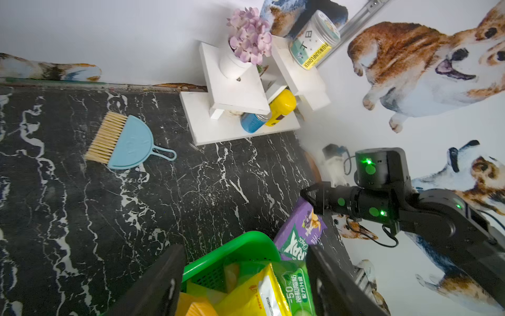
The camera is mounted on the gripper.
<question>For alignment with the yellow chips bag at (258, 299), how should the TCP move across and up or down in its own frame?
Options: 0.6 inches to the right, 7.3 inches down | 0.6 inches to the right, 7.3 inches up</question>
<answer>0.6 inches to the right, 7.3 inches down</answer>
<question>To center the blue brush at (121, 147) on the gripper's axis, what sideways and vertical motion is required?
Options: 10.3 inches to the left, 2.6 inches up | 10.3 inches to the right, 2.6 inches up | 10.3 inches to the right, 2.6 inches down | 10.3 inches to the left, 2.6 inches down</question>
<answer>10.3 inches to the left, 2.6 inches down</answer>
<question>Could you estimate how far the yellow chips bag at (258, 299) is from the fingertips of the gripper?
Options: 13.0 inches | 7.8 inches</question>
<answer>7.8 inches</answer>
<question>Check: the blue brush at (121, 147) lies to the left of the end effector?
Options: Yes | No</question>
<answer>Yes</answer>
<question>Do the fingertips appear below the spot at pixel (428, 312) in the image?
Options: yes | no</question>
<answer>no</answer>
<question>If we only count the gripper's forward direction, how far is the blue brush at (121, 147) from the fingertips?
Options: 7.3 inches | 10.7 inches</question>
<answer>10.7 inches</answer>
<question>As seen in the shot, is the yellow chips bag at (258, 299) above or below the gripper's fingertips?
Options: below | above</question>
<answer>below</answer>
